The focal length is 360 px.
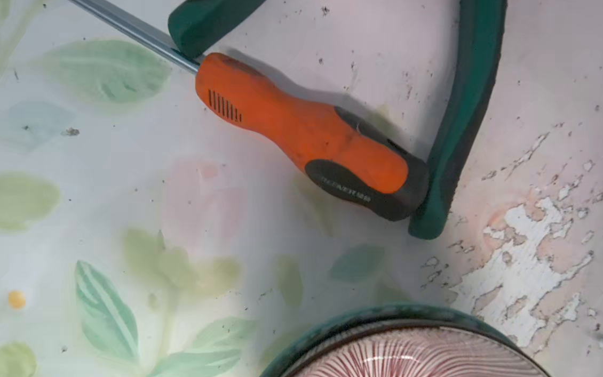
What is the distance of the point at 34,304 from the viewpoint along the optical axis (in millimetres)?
168

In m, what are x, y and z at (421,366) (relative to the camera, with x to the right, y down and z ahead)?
(0.047, 0.065, 0.128)

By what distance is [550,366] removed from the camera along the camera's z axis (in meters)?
0.161

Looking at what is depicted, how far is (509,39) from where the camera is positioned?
17.4cm

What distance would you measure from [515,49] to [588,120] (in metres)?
0.047

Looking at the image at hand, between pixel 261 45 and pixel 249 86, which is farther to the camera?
pixel 261 45

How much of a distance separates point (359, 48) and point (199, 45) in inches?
2.72

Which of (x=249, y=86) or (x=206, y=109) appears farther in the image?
(x=206, y=109)

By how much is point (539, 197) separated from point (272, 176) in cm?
12.7

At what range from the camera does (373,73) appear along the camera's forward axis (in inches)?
6.84

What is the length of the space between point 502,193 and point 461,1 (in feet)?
0.265

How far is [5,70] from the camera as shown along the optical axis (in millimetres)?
177

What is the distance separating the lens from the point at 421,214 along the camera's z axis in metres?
0.152

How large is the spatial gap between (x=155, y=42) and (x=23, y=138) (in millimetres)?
71

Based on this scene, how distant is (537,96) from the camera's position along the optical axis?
17.2cm

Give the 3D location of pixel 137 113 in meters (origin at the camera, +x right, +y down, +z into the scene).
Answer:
(-0.073, -0.029, 0.174)

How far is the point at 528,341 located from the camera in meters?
0.162

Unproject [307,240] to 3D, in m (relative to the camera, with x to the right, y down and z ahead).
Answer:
(0.003, 0.024, 0.168)

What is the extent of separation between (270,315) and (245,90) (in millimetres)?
93

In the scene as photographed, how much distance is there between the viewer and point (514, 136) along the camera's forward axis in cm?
17.1
